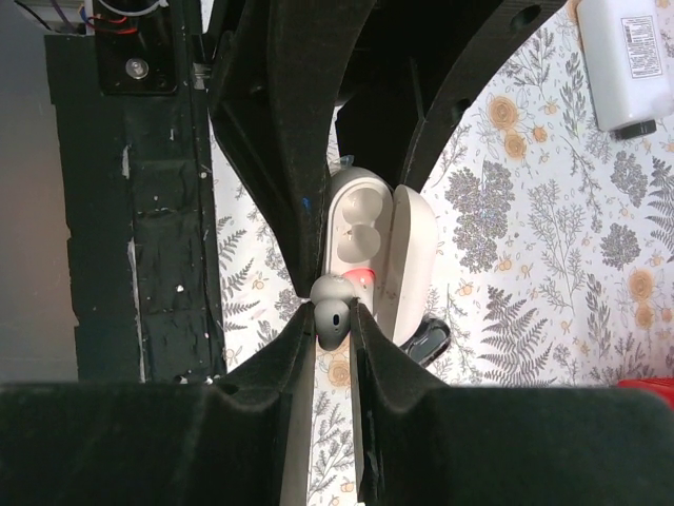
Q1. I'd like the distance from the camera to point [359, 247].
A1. 5.8 in

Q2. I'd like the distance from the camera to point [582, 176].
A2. 20.1 in

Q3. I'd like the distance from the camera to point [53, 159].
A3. 14.7 in

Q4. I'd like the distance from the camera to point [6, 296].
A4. 14.3 in

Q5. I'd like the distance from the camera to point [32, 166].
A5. 14.6 in

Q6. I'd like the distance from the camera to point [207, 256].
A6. 15.9 in

